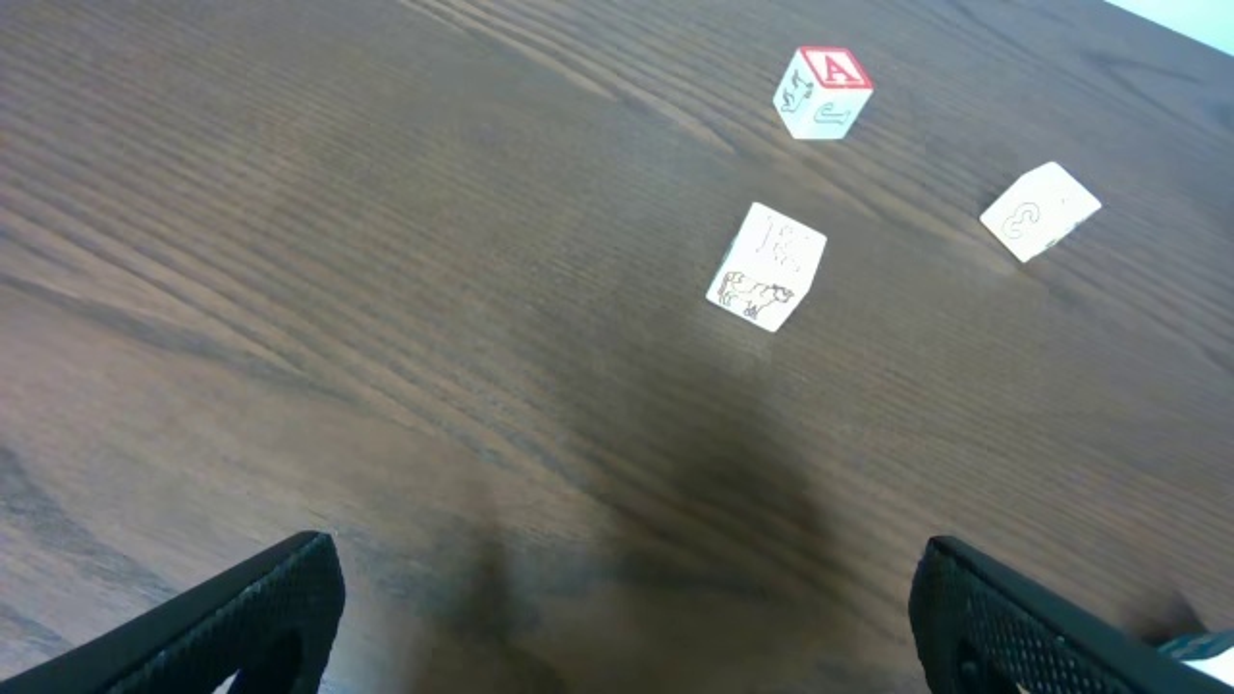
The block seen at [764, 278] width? 3 cm
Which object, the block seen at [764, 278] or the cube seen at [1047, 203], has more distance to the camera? the cube
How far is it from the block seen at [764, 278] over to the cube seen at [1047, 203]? 16 cm
